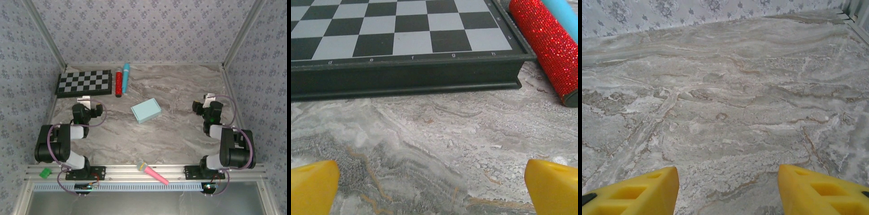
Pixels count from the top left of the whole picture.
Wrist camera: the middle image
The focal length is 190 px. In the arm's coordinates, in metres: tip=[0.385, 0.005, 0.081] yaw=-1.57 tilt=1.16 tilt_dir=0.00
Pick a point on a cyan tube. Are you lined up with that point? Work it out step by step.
Cyan tube: at (561, 5)
Where the gripper would land if lowered straight down: (430, 202)
Offset right in the image ≈ 0.187 m
Offset up in the image ≈ 0.240 m
Image right, in the arm's axes = (cos(yaw), sin(yaw)) = (cos(-1.57), sin(-1.57)) = (0.001, -1.000)
Image up, in the arm's axes = (-sin(yaw), cos(yaw)) = (1.000, 0.001)
Move = offset right × image right + offset up × image up = 0.187 × (0.001, -1.000) + 0.240 × (1.000, 0.001) = (0.240, -0.187) m
New position = tip + move = (0.385, 0.005) + (0.240, -0.187) = (0.625, -0.182) m
Length of the move = √(0.240² + (-0.187)²) = 0.304 m
Lined up (within 0.02 m)? 0.304 ≥ 0.02, so no
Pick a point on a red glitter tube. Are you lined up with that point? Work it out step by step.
Red glitter tube: at (541, 39)
Where the gripper would land if lowered straight down: (430, 202)
Offset right in the image ≈ 0.133 m
Offset up in the image ≈ 0.165 m
Image right, in the arm's axes = (cos(yaw), sin(yaw)) = (cos(-1.57), sin(-1.57)) = (0.001, -1.000)
Image up, in the arm's axes = (-sin(yaw), cos(yaw)) = (1.000, 0.001)
Move = offset right × image right + offset up × image up = 0.133 × (0.001, -1.000) + 0.165 × (1.000, 0.001) = (0.165, -0.133) m
New position = tip + move = (0.385, 0.005) + (0.165, -0.133) = (0.550, -0.128) m
Length of the move = √(0.165² + (-0.133)²) = 0.212 m
Lined up (within 0.02 m)? 0.212 ≥ 0.02, so no
